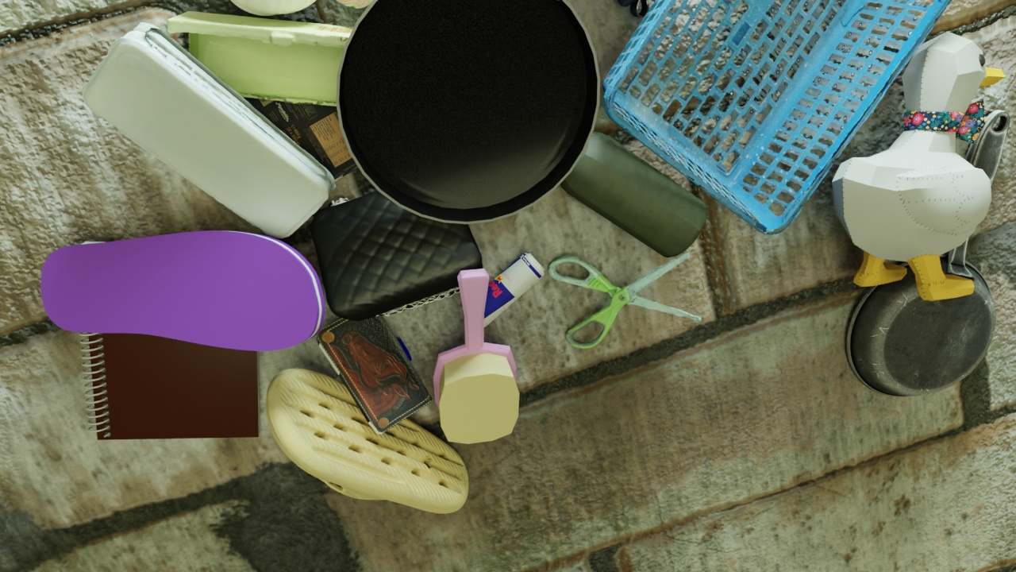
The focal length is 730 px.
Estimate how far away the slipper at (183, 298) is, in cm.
69.9
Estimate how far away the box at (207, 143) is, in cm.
63.3
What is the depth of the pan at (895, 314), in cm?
85.7
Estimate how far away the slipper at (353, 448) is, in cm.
76.8
